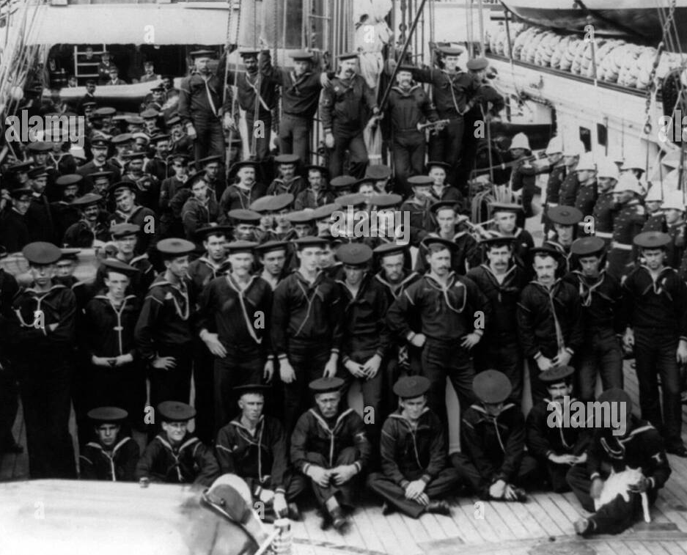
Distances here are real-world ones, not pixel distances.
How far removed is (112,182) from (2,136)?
1.05 meters

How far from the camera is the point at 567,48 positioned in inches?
391

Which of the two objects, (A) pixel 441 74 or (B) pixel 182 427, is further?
(A) pixel 441 74

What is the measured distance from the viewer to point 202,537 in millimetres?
6306

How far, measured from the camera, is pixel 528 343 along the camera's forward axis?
7.13m

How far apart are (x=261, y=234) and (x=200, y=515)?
214cm

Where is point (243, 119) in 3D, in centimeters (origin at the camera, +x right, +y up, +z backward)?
(-86, 136, -939)

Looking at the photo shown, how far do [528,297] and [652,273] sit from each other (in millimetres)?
949

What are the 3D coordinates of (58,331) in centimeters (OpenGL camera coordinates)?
(-179, -34, -690)

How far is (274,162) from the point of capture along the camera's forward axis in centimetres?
906

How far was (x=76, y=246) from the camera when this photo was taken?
796 centimetres

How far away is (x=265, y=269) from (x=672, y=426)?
2.99 meters

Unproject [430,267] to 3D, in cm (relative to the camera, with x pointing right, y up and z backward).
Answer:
(57, 7, -720)

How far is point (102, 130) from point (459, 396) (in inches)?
171

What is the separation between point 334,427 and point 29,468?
6.50 ft

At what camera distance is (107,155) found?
918cm

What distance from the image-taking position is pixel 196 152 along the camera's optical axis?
9.27m

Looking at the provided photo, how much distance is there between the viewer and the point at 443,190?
8403 mm

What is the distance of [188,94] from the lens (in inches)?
366

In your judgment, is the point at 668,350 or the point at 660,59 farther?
the point at 660,59
